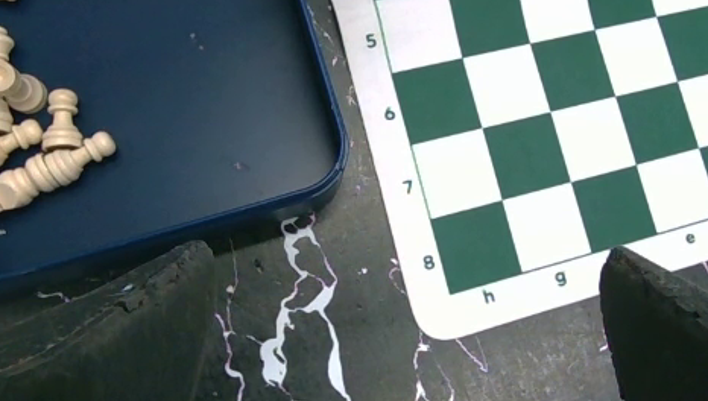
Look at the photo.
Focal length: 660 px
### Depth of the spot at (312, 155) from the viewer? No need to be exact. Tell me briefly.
31 centimeters or so.

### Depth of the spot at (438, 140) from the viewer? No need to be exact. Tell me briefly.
32 centimeters or so.

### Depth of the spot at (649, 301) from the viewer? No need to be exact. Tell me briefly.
11 centimeters or so.

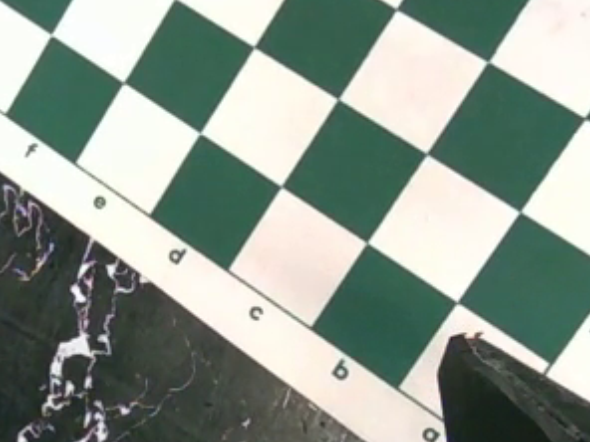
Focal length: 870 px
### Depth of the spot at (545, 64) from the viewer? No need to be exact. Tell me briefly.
30 centimeters or so.

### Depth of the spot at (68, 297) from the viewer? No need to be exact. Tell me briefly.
33 centimeters or so.

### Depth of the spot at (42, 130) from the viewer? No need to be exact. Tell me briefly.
34 centimeters or so.

